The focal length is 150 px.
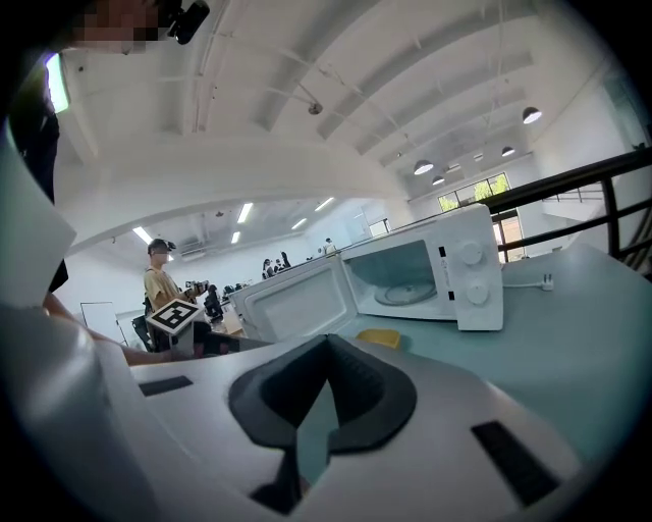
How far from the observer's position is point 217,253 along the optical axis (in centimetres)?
490.6

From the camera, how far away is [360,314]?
0.554 meters

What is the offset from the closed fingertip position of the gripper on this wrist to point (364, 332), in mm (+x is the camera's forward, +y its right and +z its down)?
(260, 98, 136)

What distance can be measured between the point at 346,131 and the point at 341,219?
9.700 feet

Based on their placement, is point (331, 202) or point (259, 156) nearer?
point (259, 156)

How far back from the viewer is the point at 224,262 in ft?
16.388

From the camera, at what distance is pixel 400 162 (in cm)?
467.1

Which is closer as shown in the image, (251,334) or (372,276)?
(251,334)

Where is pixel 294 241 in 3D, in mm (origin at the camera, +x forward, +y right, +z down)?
(5750, -1285, -689)

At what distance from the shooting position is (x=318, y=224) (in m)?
5.792

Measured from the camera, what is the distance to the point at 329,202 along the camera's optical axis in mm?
5191

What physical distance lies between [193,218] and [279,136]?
3.286m

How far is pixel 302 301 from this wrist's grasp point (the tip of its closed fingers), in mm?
358

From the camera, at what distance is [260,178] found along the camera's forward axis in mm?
2225

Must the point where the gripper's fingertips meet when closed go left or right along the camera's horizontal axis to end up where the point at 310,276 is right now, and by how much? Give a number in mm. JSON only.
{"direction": "left", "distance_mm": 50}

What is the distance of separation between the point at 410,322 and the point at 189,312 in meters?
0.492

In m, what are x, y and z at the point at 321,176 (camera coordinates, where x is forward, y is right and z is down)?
(3.119, -0.158, -1.798)

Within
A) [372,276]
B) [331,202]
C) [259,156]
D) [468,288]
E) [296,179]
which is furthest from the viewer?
[331,202]

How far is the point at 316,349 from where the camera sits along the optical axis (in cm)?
8.8

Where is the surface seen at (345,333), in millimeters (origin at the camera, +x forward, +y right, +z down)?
(463, 55, 240)

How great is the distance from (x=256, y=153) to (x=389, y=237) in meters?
2.938

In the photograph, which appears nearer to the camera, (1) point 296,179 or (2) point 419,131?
(1) point 296,179

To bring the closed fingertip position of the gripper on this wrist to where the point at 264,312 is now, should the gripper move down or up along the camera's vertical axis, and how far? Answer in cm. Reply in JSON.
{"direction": "down", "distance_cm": 9.1}

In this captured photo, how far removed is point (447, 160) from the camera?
3.990m

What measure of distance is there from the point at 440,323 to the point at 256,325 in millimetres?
474

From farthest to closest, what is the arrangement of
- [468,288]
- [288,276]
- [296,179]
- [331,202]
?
[331,202]
[296,179]
[288,276]
[468,288]

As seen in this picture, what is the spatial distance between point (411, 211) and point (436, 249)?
6.370m
